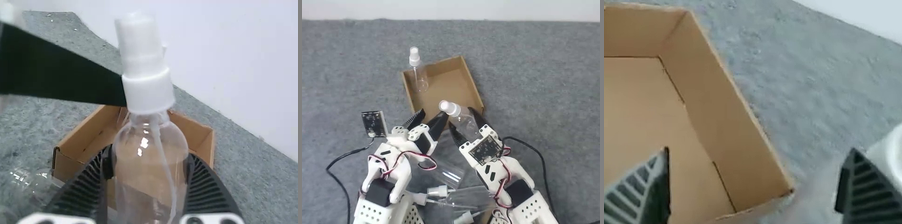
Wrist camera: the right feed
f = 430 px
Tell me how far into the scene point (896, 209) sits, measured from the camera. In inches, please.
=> 3.8 inches
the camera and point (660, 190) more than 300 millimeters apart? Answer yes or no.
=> No
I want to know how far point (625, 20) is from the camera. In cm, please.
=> 32.8 centimeters
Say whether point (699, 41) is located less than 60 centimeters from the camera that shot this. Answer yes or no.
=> Yes
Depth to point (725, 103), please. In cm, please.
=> 34.5 centimeters
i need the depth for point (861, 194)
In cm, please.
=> 10.6 centimeters
